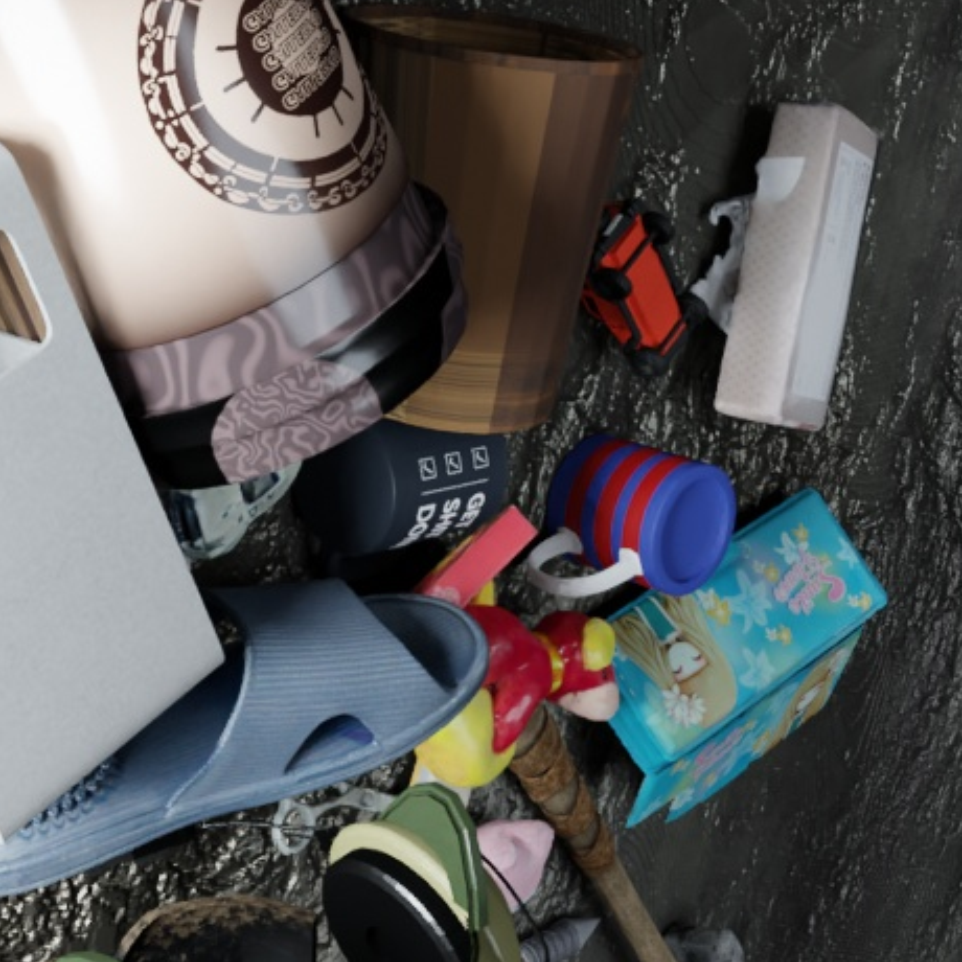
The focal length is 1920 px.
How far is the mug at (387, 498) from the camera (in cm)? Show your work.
Opposite edges: (298, 520), (510, 447)
Physical size ~ 10.9 cm
Apparent size = sqrt((510 - 298)**2 + (520 - 447)**2) = 224 px
Distance from the camera = focal length * physical size / apparent size = 1920 * 10.9 / 224 = 93.4 cm
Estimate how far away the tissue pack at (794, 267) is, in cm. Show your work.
Opposite edges: (828, 104), (763, 424)
Physical size ~ 19.0 cm
Apparent size = sqrt((828 - 763)**2 + (424 - 104)**2) = 327 px
Distance from the camera = focal length * physical size / apparent size = 1920 * 19.0 / 327 = 111.6 cm
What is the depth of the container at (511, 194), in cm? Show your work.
Opposite edges: (492, 17), (492, 434)
Physical size ~ 19.0 cm
Apparent size = 434 - 17 = 417 px
Distance from the camera = focal length * physical size / apparent size = 1920 * 19.0 / 417 = 87.5 cm
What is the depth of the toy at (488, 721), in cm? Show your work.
Opposite edges: (414, 775), (605, 623)
Physical size ~ 12.9 cm
Apparent size = sqrt((605 - 414)**2 + (775 - 623)**2) = 244 px
Distance from the camera = focal length * physical size / apparent size = 1920 * 12.9 / 244 = 101.5 cm
